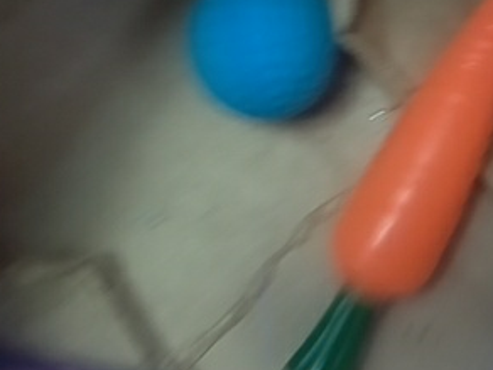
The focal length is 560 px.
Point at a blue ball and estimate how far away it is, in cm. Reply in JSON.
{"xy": [264, 41], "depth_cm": 12.8}
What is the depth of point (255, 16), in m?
0.127
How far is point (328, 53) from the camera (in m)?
0.136
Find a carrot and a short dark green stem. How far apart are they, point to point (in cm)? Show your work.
Carrot: at (438, 161), depth ≈ 13.9 cm
Short dark green stem: at (331, 348), depth ≈ 15.0 cm
Gap across the image ≈ 5.6 cm
Depth gap = 15.0 - 13.9 = 1.1 cm
Total distance = √(gap across the image² + depth gap²) = √(5.6² + 1.1²) = 5.7 cm
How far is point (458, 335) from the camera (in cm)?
15.6
